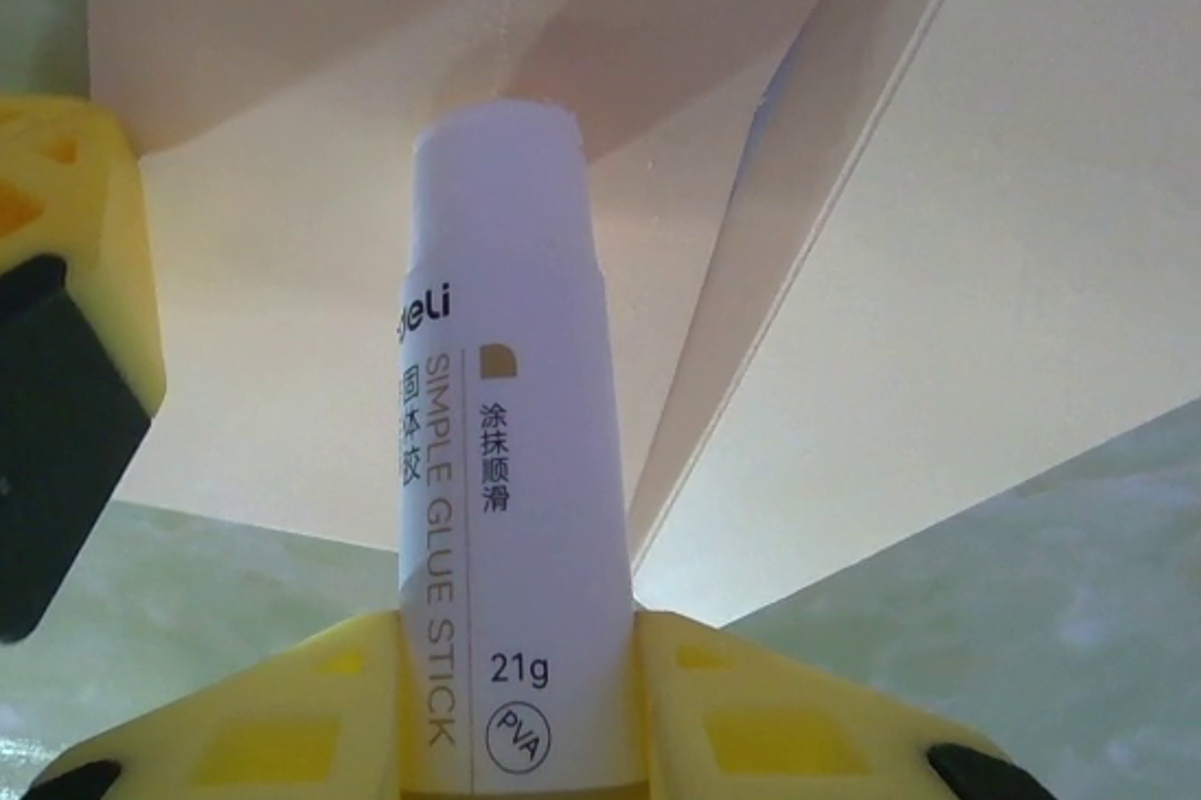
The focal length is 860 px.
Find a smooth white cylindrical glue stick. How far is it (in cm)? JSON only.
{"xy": [522, 706], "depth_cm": 7.7}
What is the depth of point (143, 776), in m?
0.062
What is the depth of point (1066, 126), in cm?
12.3
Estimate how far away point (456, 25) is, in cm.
11.3
